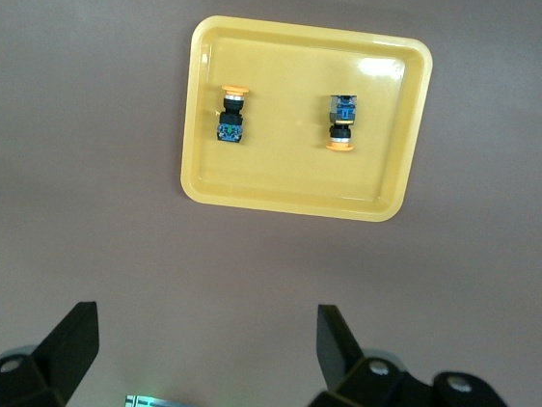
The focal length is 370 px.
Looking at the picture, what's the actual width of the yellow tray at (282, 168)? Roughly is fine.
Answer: 33 cm
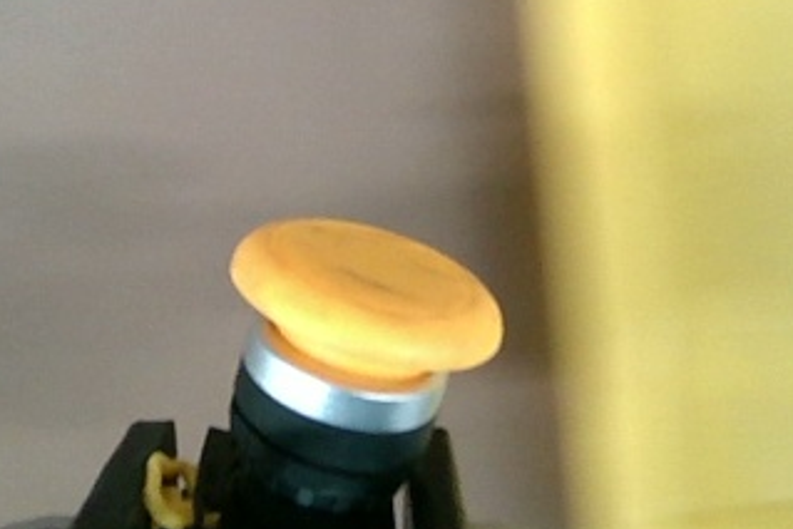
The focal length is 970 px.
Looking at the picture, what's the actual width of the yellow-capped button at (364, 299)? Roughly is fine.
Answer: 4 cm
